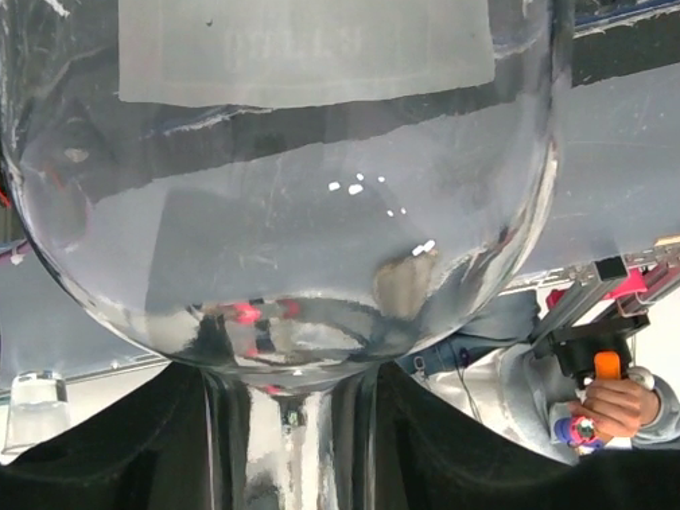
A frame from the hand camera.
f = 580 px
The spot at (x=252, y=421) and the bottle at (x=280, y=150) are 5.1 cm apart.
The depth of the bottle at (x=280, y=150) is 8.0 cm.
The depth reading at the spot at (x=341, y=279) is 8.7 cm.
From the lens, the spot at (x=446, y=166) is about 8.7 cm away.
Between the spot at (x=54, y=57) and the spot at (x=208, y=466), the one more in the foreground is the spot at (x=54, y=57).
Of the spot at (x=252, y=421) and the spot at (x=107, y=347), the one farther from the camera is the spot at (x=107, y=347).
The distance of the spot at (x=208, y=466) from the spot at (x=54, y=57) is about 7.4 cm.
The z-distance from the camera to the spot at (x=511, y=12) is 8.7 cm.
